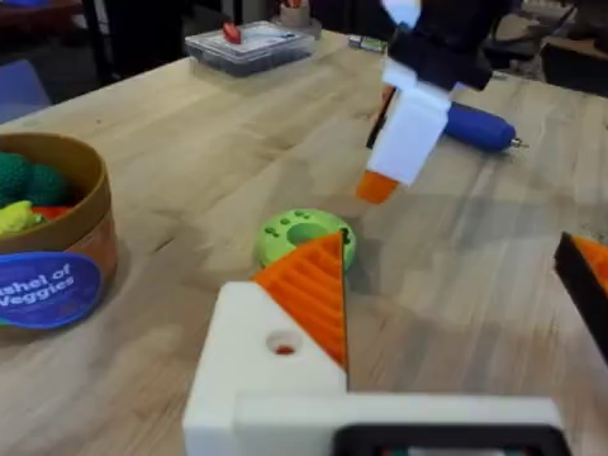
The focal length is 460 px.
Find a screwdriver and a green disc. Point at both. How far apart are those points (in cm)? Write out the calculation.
Screwdriver: at (478, 128), depth ≈ 61.5 cm
Green disc: at (298, 226), depth ≈ 43.2 cm
Difference across the image ≈ 25.9 cm
Depth difference = 61.5 - 43.2 = 18.3 cm
Total distance = √(difference across the image² + depth difference²) = √(25.9² + 18.3²) = 31.7 cm
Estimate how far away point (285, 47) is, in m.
0.814
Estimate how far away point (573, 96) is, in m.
0.841
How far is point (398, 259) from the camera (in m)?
0.435
